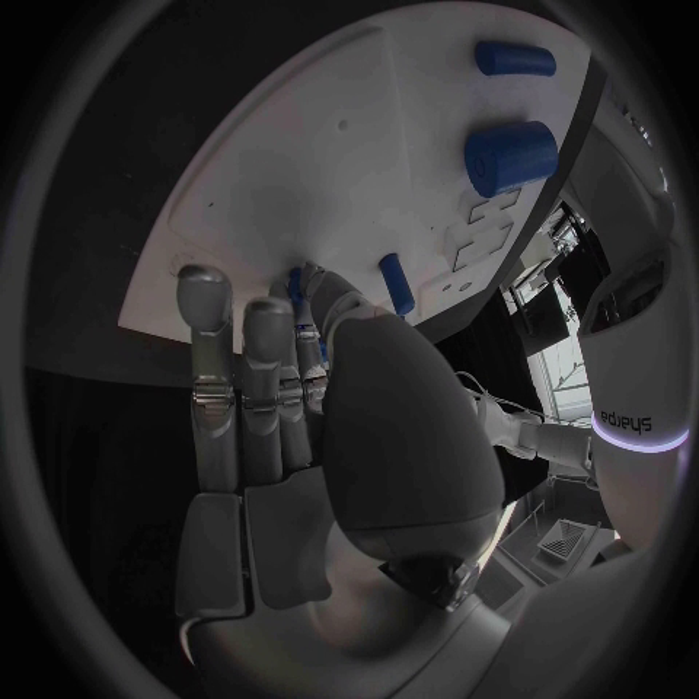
small blue peg position in the image - (x=297, y=284)
pixel of the board - (x=277, y=162)
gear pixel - can't see any gear
